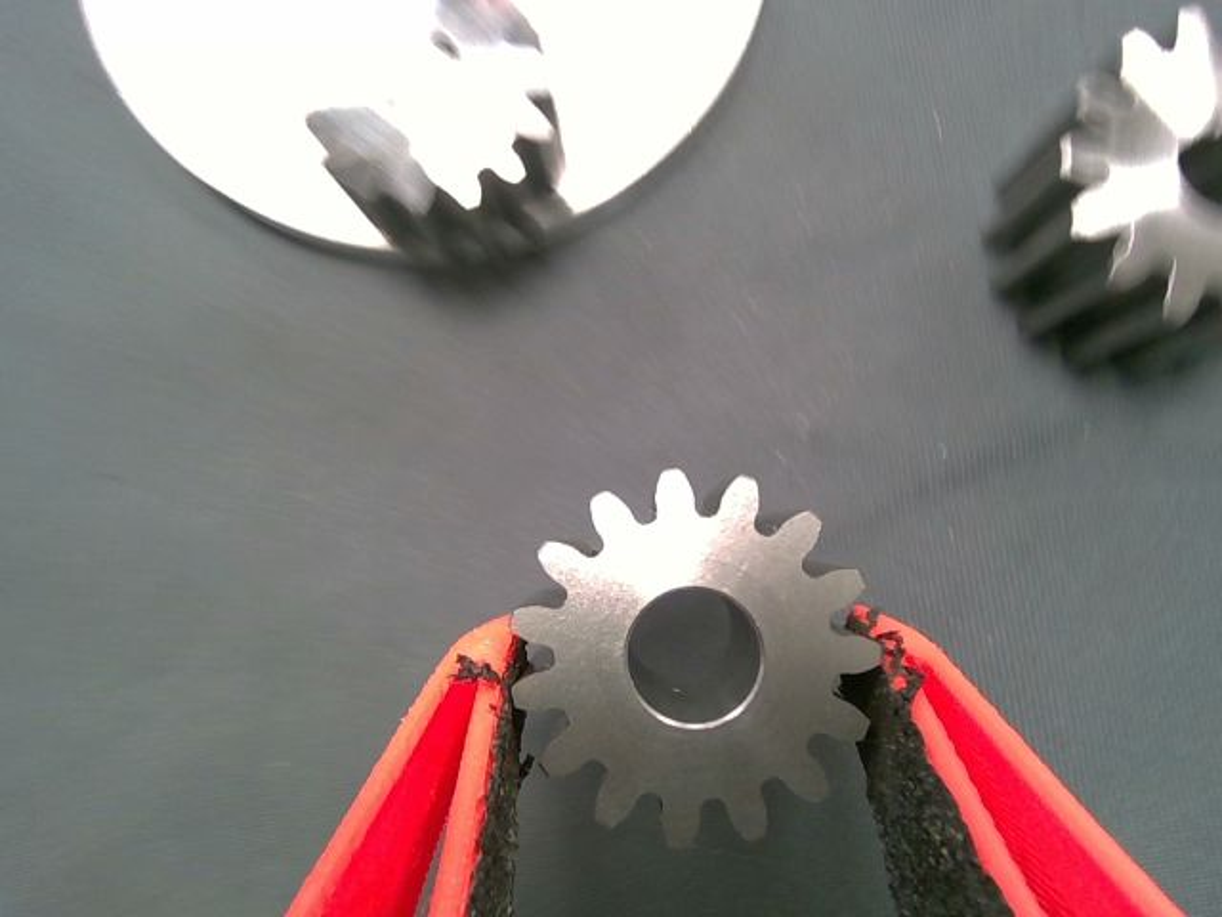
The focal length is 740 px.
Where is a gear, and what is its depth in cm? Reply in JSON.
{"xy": [684, 763], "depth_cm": 7.8}
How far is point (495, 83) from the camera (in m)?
0.114
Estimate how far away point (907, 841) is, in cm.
7.3
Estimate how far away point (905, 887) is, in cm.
7.3
